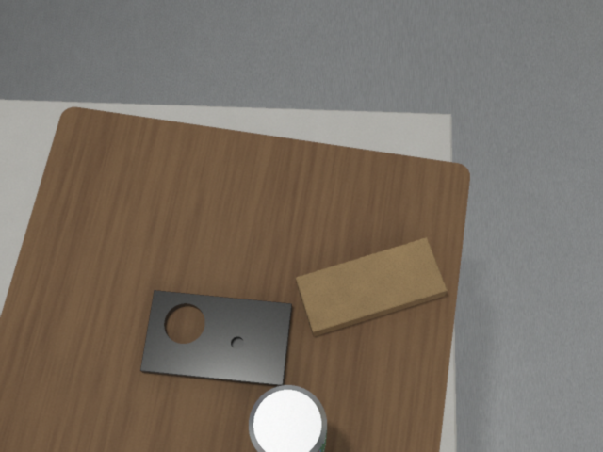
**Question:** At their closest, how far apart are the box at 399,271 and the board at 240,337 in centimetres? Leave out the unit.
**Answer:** 0.9

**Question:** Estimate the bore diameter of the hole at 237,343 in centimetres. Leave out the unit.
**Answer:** 1.1

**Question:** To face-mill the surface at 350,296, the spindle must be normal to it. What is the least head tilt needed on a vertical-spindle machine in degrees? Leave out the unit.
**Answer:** 0

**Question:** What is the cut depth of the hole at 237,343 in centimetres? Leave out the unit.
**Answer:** 0.8

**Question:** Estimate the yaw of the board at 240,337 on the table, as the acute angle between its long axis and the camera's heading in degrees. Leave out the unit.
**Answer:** 81

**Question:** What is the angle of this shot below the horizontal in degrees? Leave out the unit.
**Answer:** 71

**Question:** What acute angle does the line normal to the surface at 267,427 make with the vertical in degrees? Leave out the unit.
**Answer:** 0

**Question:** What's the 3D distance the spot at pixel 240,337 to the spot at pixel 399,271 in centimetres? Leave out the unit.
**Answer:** 14.7

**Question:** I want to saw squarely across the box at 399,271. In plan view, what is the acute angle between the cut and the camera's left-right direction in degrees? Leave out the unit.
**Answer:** 76

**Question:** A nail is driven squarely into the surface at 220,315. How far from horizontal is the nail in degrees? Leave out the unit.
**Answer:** 90

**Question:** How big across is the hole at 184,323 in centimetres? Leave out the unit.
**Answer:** 3.5

